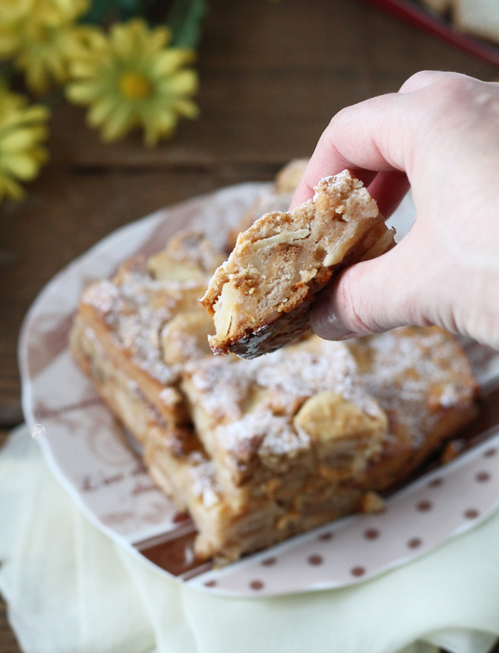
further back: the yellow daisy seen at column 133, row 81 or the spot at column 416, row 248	yellow daisy seen at column 133, row 81
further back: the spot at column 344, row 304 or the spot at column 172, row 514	spot at column 172, row 514
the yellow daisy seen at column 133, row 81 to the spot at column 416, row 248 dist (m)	0.26
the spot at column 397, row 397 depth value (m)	0.36
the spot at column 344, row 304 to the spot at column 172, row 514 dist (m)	0.14
